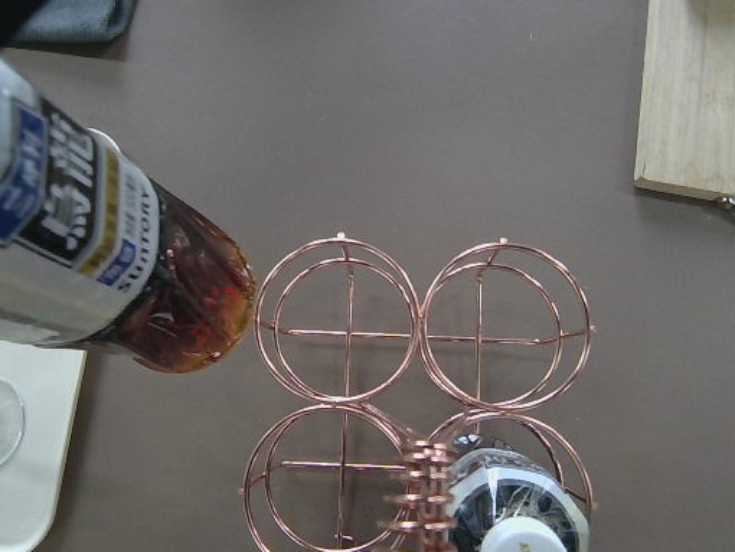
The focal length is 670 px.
Is pixel 303,43 at less than 41 cm from the camera?
No
Check whether the distance from the camera to pixel 133,104 is below 100 cm.
Yes
Is it pixel 330,467 or pixel 597,58 that's farther from the camera? Answer in a sentence.
Checking pixel 330,467 against pixel 597,58, the farther from the camera turns out to be pixel 597,58.
Distance of pixel 335,165 from camera < 30 cm?
No
How far back from the lens is pixel 339,98? Answer in a sentence.
From where the picture was taken, pixel 339,98 is about 51.5 cm away.
Work out how far pixel 492,314 is from the camera's viewpoint. Answer in a sentence.
The camera is separated from pixel 492,314 by 47.4 cm.
